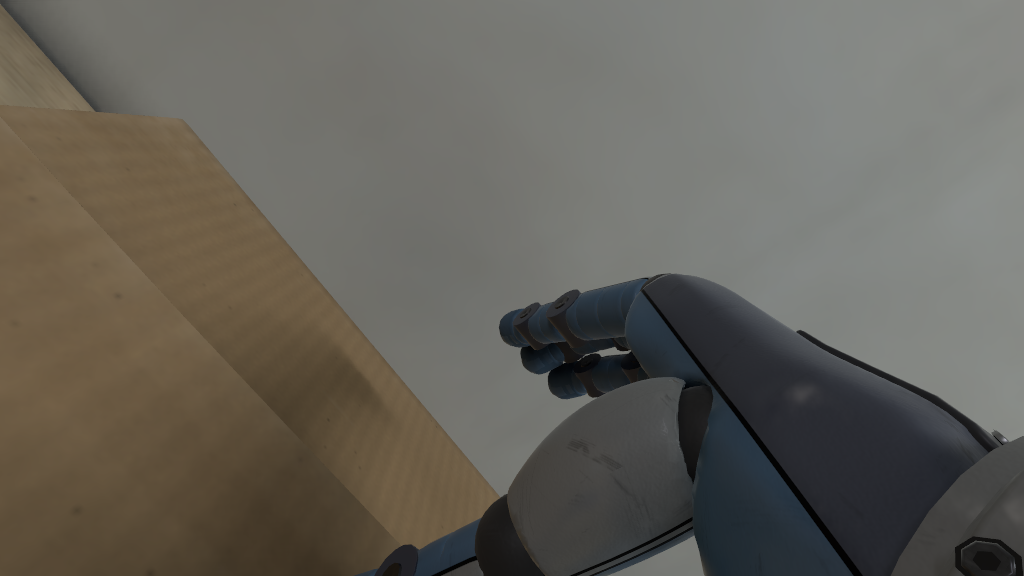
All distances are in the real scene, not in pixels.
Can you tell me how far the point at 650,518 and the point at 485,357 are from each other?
1.282 ft

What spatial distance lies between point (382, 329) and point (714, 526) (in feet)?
1.352

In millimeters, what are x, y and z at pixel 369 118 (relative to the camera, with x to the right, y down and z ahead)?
(-115, -137, 399)

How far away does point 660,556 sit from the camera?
0.531 m

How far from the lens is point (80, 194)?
0.148 m

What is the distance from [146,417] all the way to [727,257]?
43.2 centimetres

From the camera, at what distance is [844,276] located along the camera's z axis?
17.49 inches

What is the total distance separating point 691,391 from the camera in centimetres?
8.0

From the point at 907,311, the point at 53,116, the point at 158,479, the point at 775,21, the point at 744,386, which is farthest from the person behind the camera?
the point at 907,311

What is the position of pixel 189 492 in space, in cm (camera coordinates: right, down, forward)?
(-6.5, 4.1, 9.9)

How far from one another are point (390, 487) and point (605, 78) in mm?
337

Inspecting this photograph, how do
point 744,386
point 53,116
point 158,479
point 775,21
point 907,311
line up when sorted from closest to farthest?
point 744,386
point 158,479
point 53,116
point 775,21
point 907,311

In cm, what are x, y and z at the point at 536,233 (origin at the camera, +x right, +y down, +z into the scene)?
(2.1, -4.7, 42.8)

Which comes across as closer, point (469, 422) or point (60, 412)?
point (60, 412)

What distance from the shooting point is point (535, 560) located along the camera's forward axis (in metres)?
0.081

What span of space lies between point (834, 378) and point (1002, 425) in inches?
24.75

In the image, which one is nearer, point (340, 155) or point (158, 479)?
point (158, 479)

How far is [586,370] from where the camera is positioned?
0.583 ft

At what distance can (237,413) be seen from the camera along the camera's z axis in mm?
115

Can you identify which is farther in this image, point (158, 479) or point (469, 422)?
point (469, 422)

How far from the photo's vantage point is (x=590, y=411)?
0.083 metres

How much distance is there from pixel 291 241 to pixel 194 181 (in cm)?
23.2

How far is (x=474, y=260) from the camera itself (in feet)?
1.423
